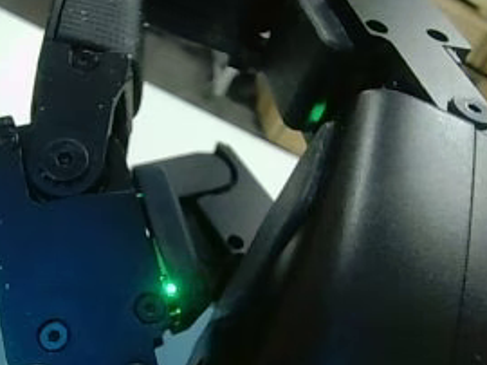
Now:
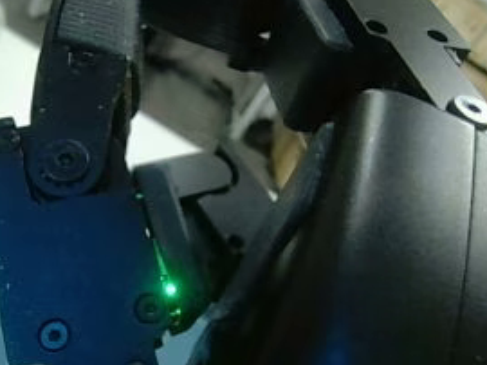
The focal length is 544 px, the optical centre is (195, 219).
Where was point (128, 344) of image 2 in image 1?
on the gripper
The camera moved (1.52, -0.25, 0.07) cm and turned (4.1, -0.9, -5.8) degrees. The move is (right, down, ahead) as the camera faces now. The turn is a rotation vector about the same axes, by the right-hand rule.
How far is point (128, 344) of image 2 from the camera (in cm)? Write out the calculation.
In image 1: it moves with the camera, so can't triangulate
Depth ≈ 7.3 cm
